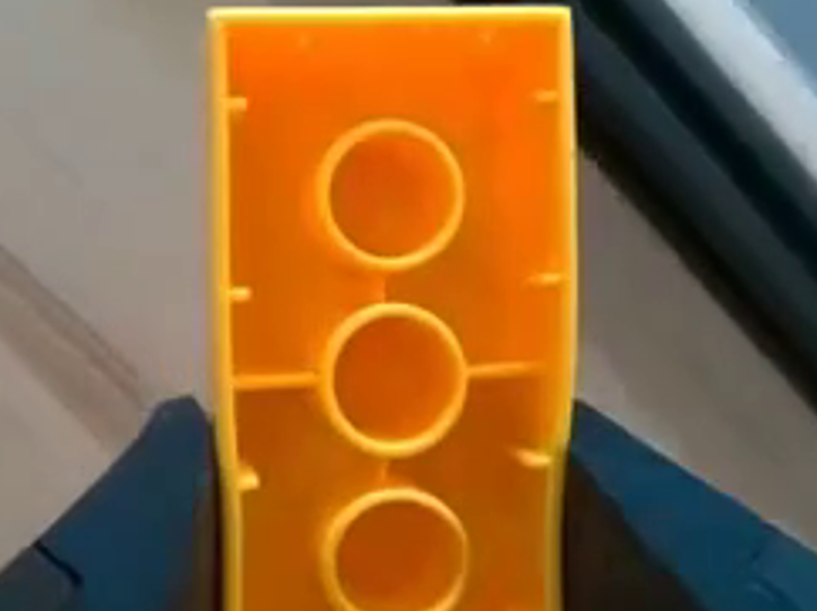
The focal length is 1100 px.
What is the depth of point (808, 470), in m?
0.207
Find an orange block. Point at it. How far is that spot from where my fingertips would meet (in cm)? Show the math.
Where the fingertips would meet: pixel (372, 456), depth ≈ 10.9 cm
Orange block: pixel (393, 116), depth ≈ 9.2 cm
Forward = object depth - fingertip depth = 9.2 - 10.9 = -1.7 cm
Right of the fingertips ≈ 0.0 cm
Down from the fingertips ≈ -3.1 cm
Distance = √(forward² + right² + down²) = √((-1.7)² + 0.0² + (-3.1)²) = 3.5 cm
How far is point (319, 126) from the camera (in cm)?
9.2
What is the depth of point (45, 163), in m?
0.178
